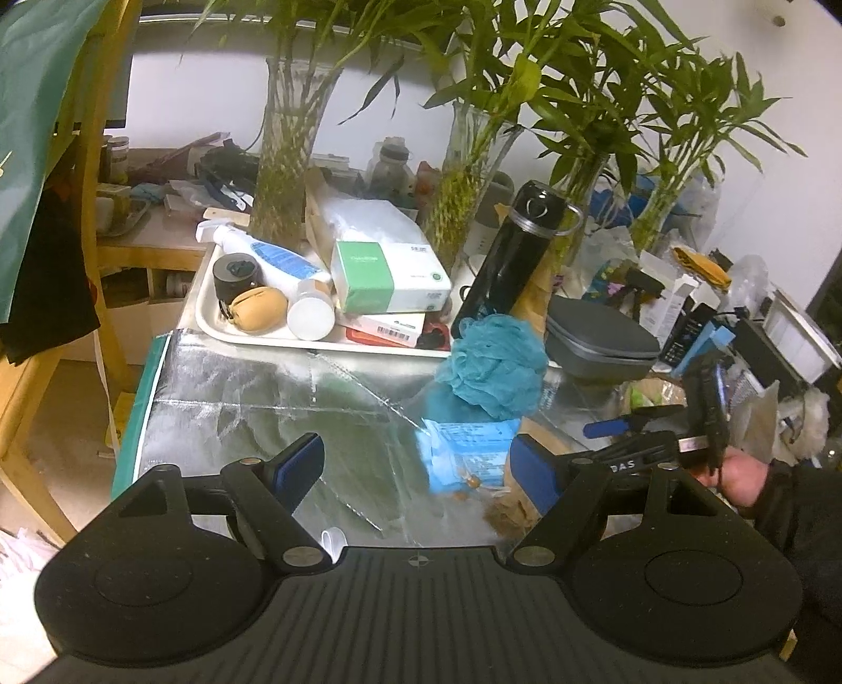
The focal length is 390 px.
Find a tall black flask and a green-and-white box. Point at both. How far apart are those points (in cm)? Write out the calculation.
Tall black flask: pixel (513, 249), depth ≈ 44.0 cm
Green-and-white box: pixel (389, 277), depth ≈ 43.9 cm
Difference across the image ≈ 15.0 cm
Depth difference = 44.0 - 43.9 = 0.1 cm
Total distance = √(difference across the image² + depth difference²) = √(15.0² + 0.1²) = 15.0 cm
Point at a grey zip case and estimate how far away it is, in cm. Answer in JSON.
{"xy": [600, 334], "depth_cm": 52.5}
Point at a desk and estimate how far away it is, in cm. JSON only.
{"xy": [221, 400], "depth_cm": 34.5}
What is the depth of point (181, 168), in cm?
73.1
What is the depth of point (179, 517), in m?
0.063
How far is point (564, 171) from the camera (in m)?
0.596
